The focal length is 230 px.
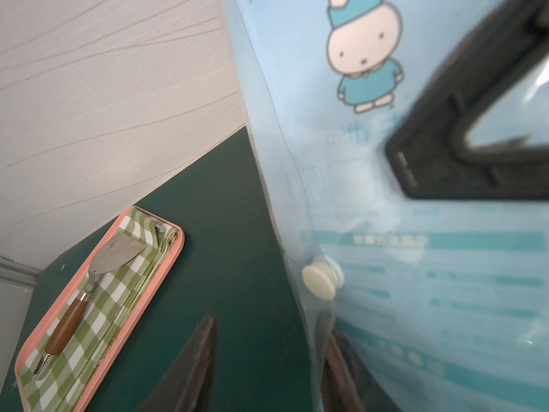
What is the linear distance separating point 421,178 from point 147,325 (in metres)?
0.38

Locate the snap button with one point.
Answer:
[322,277]

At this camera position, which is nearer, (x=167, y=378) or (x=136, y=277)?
(x=167, y=378)

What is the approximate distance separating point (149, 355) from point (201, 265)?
0.12 meters

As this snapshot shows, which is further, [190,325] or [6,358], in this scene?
[6,358]

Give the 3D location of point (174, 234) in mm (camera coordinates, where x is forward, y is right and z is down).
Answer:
(380, -167, 44)

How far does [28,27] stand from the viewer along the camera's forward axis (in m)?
0.29

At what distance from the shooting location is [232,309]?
11.19 inches

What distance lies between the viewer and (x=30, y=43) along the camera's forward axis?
302 mm

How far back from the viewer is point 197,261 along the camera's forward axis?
34.5cm

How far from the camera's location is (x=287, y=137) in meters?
0.08

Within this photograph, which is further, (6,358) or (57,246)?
(57,246)

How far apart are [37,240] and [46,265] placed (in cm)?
7.9

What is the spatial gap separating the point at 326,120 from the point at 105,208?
57.4cm

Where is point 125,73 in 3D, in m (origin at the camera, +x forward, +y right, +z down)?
(0.366, -0.247, -0.204)

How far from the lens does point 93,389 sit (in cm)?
28.9

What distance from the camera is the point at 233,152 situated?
446 mm

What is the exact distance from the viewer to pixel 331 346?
7.9cm
